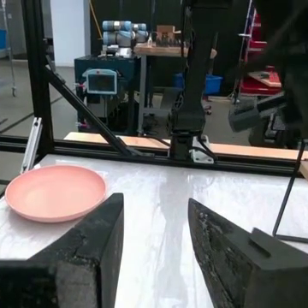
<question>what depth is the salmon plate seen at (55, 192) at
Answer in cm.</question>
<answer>56.0 cm</answer>
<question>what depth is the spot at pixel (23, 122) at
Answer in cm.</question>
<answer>317.6 cm</answer>
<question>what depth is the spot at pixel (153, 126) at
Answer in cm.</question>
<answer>299.7 cm</answer>
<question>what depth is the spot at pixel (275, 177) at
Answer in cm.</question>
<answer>69.0 cm</answer>
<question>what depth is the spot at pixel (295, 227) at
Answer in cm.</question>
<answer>52.4 cm</answer>
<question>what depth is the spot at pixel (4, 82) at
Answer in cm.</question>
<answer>403.3 cm</answer>
